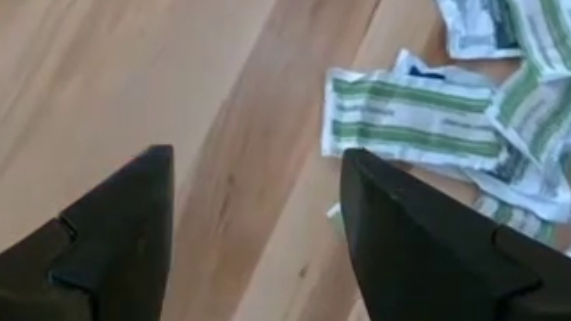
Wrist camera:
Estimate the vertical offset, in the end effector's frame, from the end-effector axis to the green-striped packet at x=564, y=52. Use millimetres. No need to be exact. 22 down
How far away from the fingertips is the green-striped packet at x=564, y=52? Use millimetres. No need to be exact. 224
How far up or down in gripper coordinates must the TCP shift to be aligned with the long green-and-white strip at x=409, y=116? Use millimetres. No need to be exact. 46 down
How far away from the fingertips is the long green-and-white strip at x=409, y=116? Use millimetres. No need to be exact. 167
